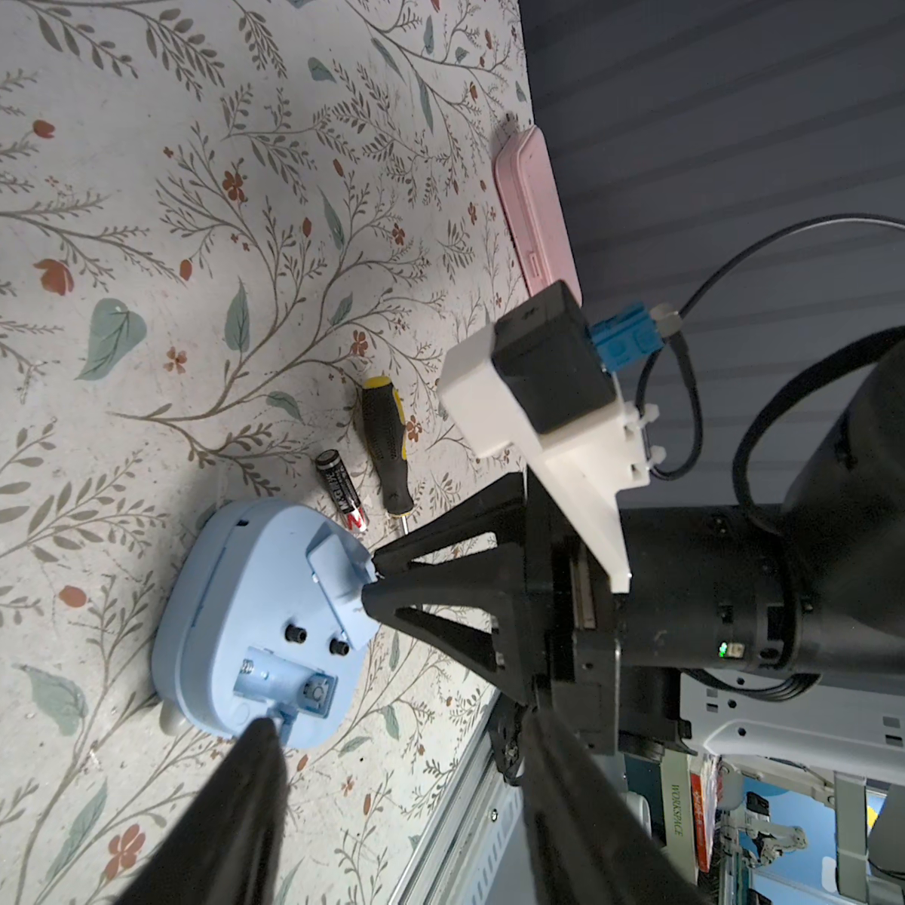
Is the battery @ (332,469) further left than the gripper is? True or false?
True.
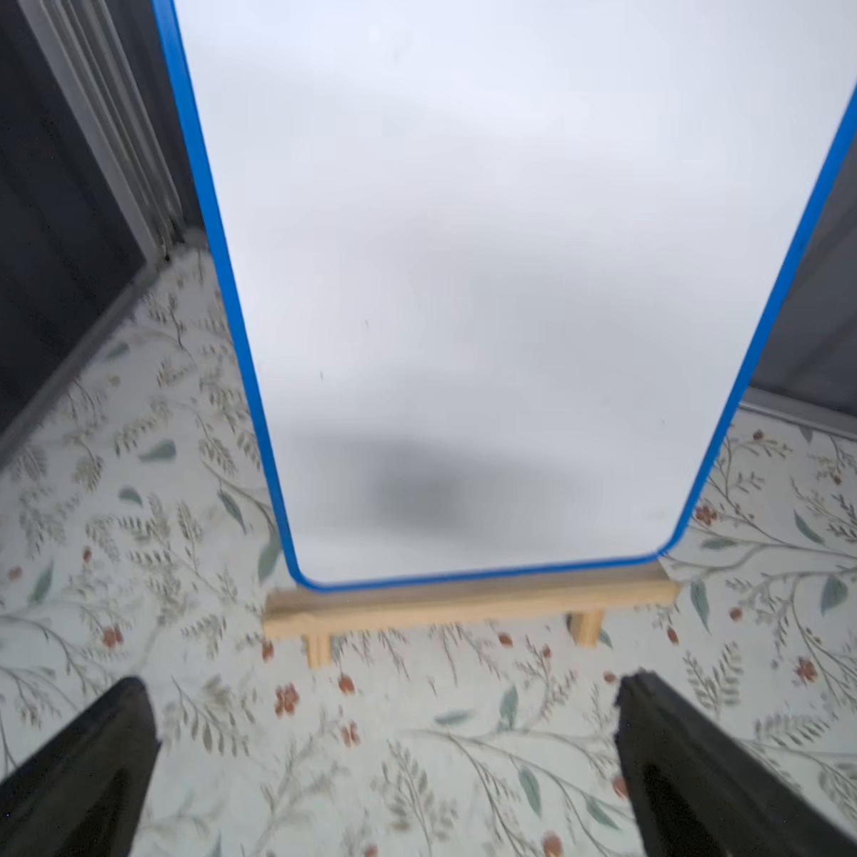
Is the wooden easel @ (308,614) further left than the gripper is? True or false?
True.
